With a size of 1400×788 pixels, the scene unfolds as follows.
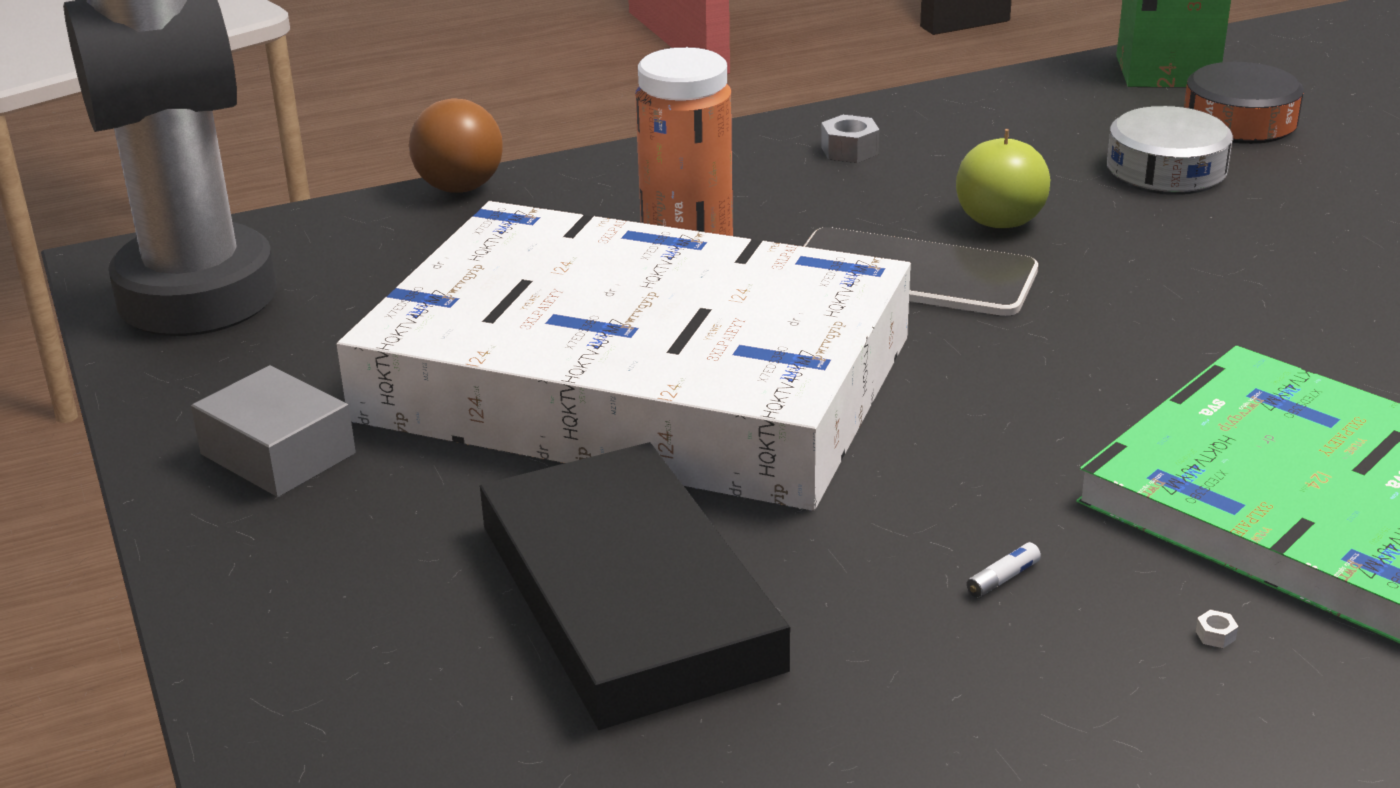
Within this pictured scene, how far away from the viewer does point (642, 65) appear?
1122mm

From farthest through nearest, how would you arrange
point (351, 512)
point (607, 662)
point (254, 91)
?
1. point (254, 91)
2. point (351, 512)
3. point (607, 662)

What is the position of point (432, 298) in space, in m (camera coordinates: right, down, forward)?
(-0.156, -0.056, 1.027)

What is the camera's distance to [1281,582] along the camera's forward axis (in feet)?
2.828

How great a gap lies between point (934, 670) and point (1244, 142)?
66.0 cm

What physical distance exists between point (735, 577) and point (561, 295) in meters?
0.258

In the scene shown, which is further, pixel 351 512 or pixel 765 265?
pixel 765 265

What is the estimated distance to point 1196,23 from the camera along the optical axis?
4.543ft

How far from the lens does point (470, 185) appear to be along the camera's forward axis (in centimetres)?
125.3

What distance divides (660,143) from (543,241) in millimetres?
104

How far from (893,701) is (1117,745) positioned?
10.0cm

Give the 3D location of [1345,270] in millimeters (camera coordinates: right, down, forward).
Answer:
(419, -80, 1144)

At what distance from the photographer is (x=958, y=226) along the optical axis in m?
1.210

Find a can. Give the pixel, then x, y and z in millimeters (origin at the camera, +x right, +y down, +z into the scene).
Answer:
(1247, 99), at (403, -217, 1300)

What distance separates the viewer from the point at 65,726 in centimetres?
182.3

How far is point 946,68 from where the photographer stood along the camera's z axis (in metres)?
3.334

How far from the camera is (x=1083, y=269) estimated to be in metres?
1.153

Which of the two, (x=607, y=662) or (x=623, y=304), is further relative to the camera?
(x=623, y=304)
